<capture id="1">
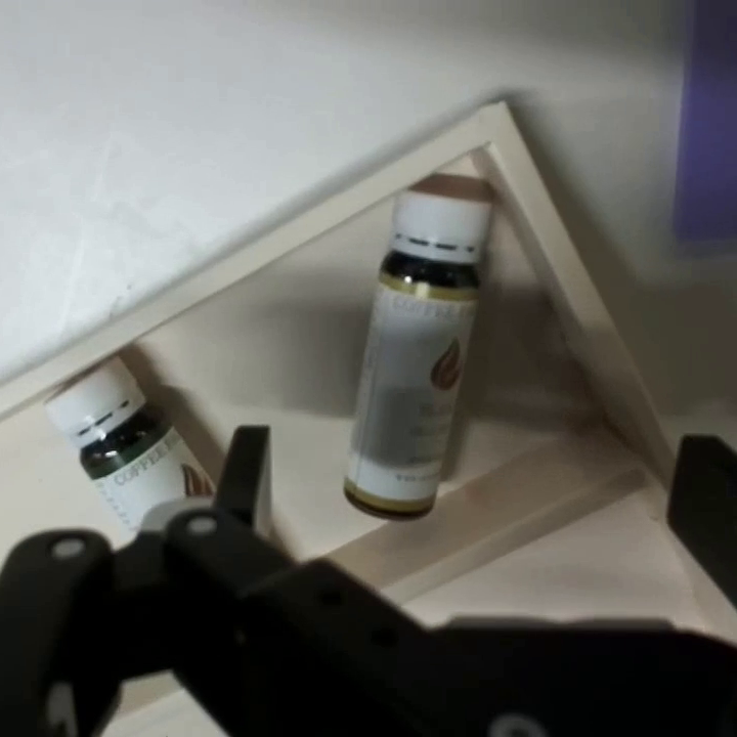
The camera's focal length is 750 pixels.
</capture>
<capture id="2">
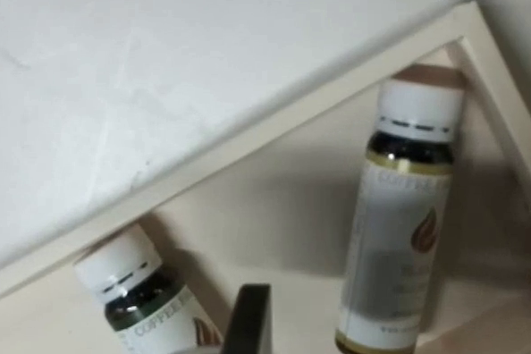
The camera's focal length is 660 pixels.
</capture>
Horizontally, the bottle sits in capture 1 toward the left.
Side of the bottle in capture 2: left.
